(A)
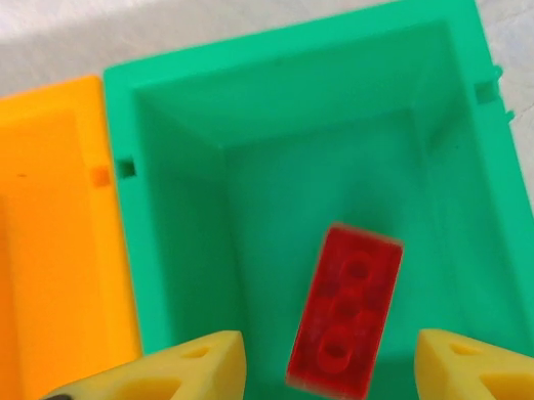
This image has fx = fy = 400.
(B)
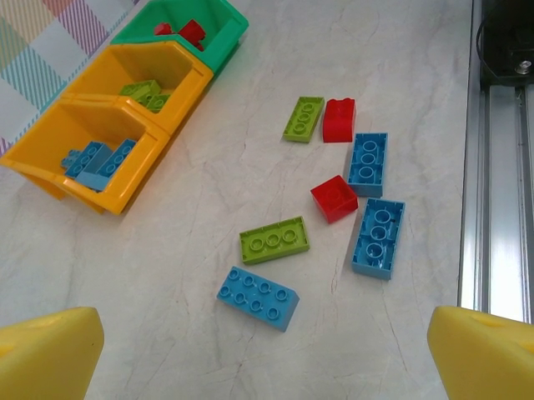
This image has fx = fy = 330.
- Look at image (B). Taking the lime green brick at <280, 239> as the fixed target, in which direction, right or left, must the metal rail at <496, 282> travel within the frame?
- left
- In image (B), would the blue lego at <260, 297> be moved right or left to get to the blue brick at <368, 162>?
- right
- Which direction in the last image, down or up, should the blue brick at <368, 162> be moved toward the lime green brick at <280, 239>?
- down
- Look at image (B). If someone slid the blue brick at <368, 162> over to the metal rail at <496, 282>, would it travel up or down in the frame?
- down
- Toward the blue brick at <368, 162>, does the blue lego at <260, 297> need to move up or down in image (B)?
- up
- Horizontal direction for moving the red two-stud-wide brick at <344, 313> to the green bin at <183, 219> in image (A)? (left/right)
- left
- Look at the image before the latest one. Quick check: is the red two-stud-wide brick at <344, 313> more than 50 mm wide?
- no
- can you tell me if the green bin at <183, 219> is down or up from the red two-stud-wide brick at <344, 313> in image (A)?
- up
